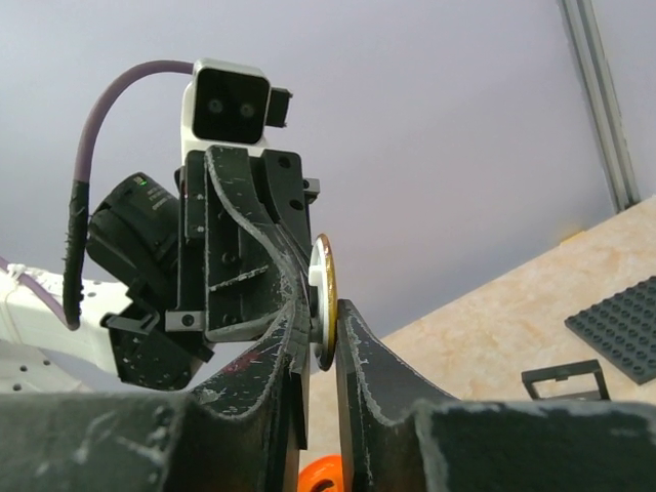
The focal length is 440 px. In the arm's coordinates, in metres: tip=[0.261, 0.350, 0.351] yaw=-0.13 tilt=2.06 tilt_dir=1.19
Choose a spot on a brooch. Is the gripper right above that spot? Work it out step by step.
Brooch: pixel (322, 297)
Going straight down, the gripper lands: below the image
Gap right in the image ≈ 0.004 m
Gap up in the image ≈ -0.009 m (measured in the arm's xy plane; from this camera angle, the point appears above the landing spot)
Image right, in the arm's axes = (cos(yaw), sin(yaw)) = (cos(-0.13), sin(-0.13)) = (0.992, -0.130)
Image up, in the arm's axes = (-sin(yaw), cos(yaw)) = (0.130, 0.992)
Move = gap right · image right + gap up · image up = 0.004 · (0.992, -0.130) + (-0.009) · (0.130, 0.992) = (0.003, -0.009) m
New position = tip + move = (0.261, 0.350) + (0.003, -0.009) = (0.264, 0.341) m
Distance to move = √(0.003² + (-0.009)²) = 0.009 m
Lined up (within 0.02 m)? 0.009 < 0.02, so yes
